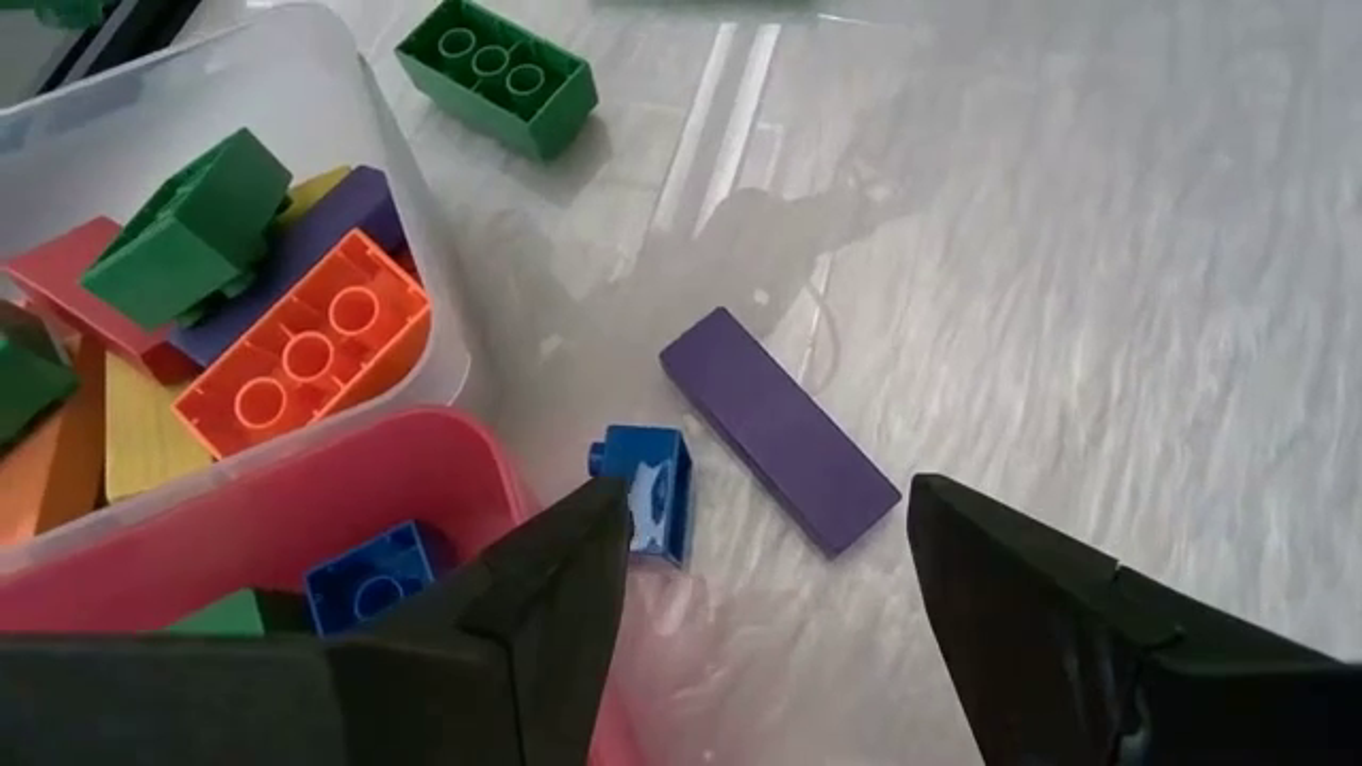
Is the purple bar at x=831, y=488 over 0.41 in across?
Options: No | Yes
Yes
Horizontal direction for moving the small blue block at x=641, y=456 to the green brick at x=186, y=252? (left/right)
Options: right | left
left
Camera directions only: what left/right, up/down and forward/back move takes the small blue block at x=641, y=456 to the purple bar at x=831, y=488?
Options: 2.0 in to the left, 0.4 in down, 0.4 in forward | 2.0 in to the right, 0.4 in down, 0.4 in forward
2.0 in to the right, 0.4 in down, 0.4 in forward
